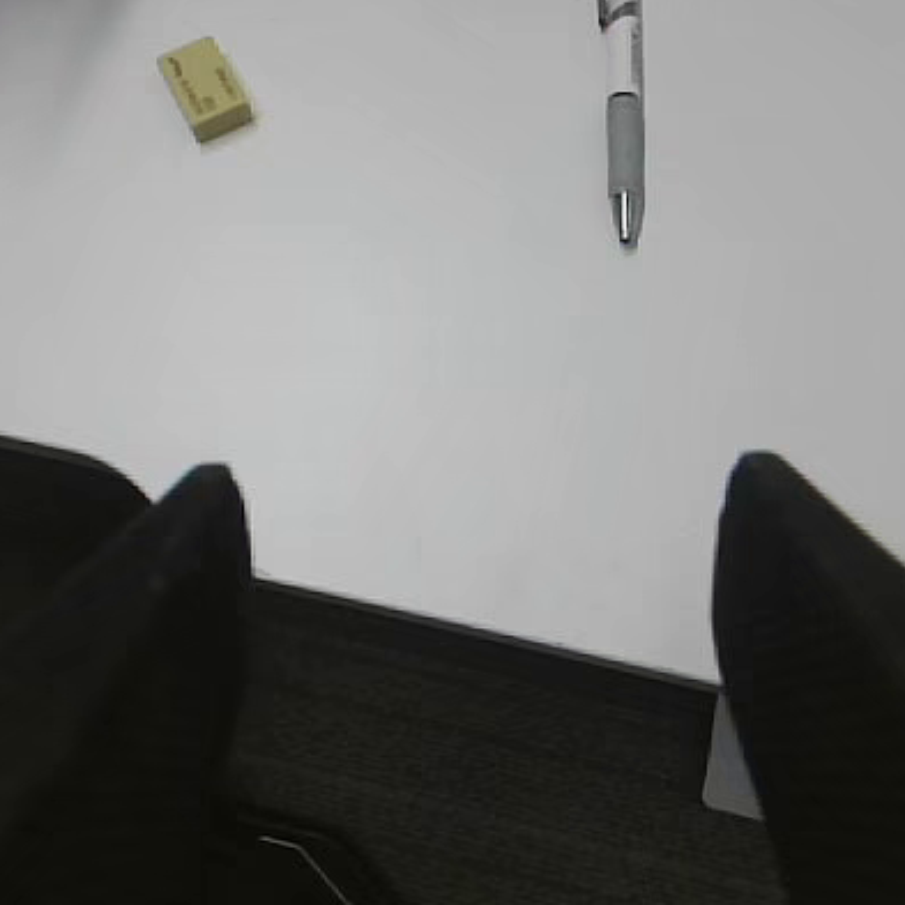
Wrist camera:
**From the tips of the fingers, how far forward along the approach axis is the small yellow eraser at (201,77)?
A: 62 centimeters
B: 13 centimeters
C: 29 centimeters**
C

**Which direction and how far sideways to align the fingertips with the small yellow eraser at (201,77)?
A: 9 centimeters left
B: 9 centimeters right**
A

